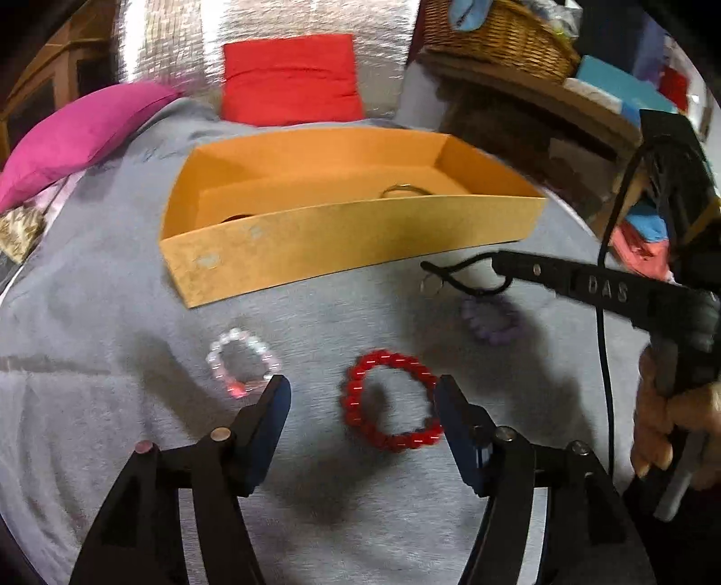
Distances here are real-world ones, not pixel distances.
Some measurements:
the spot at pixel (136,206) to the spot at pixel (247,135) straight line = 17.9 centimetres
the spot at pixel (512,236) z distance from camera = 27.0 centimetres
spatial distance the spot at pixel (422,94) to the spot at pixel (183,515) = 122.9 centimetres
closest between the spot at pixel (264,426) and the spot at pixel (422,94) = The spot at pixel (264,426)
